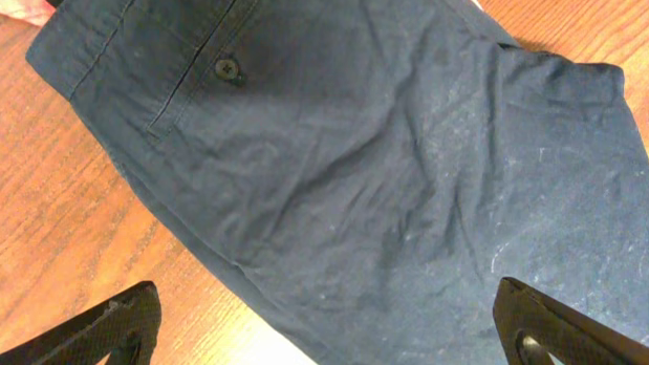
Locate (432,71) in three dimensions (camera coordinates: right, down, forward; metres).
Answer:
(0.077, -0.079, 0.243)

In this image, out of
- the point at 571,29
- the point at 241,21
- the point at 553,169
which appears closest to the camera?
the point at 241,21

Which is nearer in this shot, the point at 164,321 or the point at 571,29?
the point at 164,321

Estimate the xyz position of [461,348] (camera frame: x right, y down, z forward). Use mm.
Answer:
(108, 131, 265)

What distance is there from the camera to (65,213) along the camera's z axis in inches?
9.85

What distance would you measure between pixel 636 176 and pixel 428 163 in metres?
0.17

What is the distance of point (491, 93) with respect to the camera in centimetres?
24.7

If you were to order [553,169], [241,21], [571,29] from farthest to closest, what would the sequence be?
1. [571,29]
2. [553,169]
3. [241,21]

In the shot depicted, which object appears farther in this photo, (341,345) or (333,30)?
(341,345)

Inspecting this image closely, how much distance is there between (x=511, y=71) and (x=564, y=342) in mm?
230

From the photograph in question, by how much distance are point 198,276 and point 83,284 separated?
85 millimetres

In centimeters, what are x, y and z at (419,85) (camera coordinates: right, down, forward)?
(6.8, -6.9, 24.3)

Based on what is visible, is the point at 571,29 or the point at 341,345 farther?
the point at 571,29

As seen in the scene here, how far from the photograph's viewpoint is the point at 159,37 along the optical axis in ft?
0.75

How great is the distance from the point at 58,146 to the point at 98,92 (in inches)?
2.21

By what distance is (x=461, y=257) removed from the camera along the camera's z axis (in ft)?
0.83

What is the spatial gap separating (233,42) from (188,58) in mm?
33

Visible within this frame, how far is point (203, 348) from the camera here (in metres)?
0.26

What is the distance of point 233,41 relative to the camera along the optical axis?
231mm

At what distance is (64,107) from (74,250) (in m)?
0.11

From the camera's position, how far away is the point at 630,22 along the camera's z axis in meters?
0.29

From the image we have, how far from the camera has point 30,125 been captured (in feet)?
0.82

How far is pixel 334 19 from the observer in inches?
9.22
